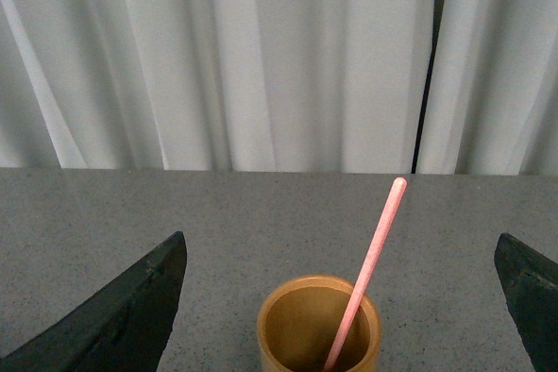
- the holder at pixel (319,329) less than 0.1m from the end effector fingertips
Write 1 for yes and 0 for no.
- 0
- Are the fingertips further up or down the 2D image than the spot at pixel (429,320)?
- up
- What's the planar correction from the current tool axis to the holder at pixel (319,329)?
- 0.006m right, then 0.201m down
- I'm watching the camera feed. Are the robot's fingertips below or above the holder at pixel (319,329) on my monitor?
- above
